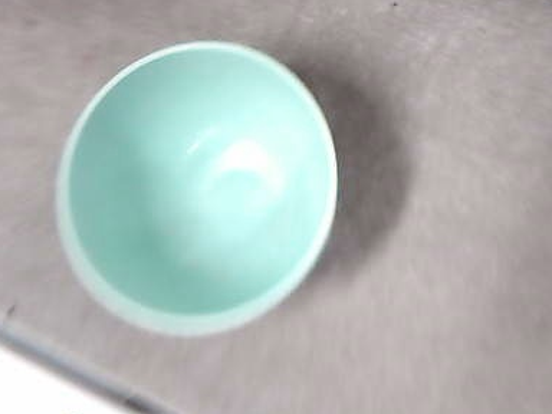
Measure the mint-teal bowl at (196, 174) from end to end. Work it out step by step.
Real span ≈ 13.3 cm
Opposite edges: (196, 42), (196, 334)
Span in pixels = 334 − 42 = 292 px
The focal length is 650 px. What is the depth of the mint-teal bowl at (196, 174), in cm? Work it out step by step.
Distance = focal length × real span ÷ span in pixels = 650 × 13.3 ÷ 292 = 29.6 cm
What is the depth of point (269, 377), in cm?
30.7
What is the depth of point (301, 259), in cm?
26.2
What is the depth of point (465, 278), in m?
0.290
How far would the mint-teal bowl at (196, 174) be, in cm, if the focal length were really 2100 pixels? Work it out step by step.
Distance = focal length × real span ÷ span in pixels = 2100 × 13.3 ÷ 292 = 95.7 cm
